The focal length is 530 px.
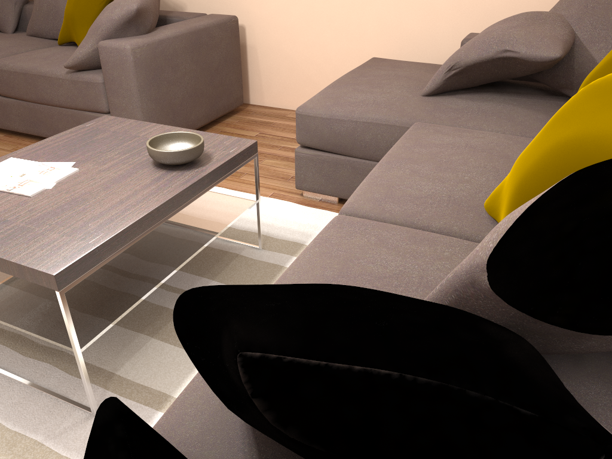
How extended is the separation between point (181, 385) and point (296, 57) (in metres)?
3.11

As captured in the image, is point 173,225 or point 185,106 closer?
point 173,225

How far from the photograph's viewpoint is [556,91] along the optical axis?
9.38ft

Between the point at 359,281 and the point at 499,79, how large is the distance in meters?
1.86

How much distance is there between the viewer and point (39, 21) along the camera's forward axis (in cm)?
424

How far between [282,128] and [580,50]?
2123 millimetres

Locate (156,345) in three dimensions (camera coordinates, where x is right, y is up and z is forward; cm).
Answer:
(-56, -43, 198)

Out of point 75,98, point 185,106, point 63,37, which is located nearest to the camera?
point 75,98

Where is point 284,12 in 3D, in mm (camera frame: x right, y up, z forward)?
(-165, 1682, 4115)

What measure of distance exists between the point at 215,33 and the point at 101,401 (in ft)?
9.44

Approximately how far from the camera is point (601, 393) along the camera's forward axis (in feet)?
3.43

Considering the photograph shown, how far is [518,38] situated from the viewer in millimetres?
2445

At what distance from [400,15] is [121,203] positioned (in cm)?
276

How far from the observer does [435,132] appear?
2370 millimetres

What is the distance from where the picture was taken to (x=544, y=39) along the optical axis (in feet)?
7.86

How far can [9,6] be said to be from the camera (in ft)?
14.8

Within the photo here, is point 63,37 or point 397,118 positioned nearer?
point 397,118

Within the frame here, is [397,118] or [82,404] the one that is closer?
[82,404]

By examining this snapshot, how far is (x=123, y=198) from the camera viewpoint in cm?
182

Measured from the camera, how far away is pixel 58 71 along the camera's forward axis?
3.43m

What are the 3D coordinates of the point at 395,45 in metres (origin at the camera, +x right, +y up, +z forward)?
(0.66, 1.35, 3.87)

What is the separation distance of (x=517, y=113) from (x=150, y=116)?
2187mm

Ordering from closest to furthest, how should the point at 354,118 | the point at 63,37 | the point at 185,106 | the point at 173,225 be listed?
the point at 173,225, the point at 354,118, the point at 185,106, the point at 63,37
